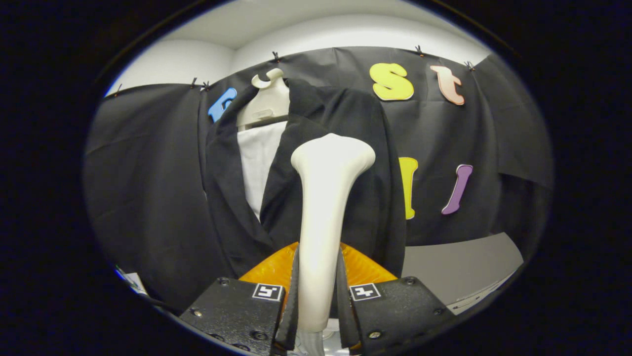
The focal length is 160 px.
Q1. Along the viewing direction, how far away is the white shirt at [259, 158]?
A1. 262 millimetres.

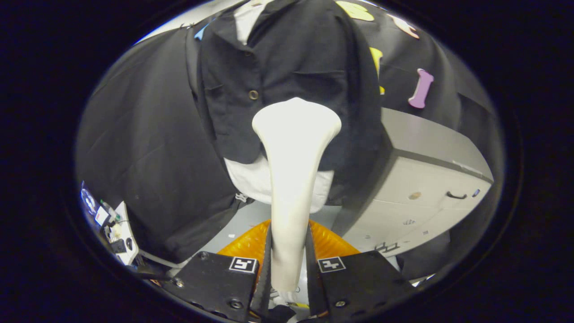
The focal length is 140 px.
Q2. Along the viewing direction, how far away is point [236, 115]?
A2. 254 millimetres.

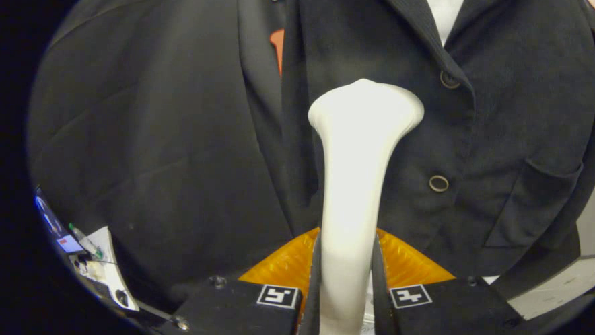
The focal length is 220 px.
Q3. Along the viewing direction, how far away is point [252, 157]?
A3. 885 millimetres.

